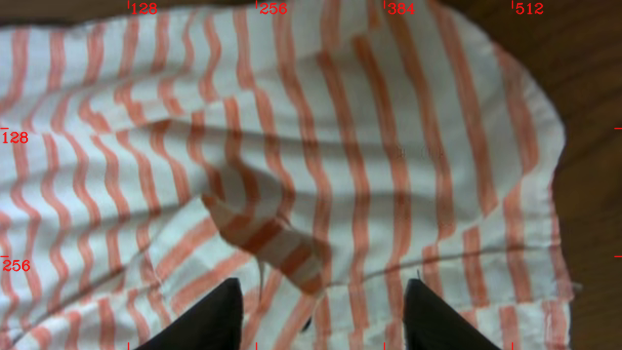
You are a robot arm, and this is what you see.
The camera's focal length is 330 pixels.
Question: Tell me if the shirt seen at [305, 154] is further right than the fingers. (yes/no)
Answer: No

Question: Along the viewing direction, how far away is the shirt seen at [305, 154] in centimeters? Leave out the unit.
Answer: 18.8

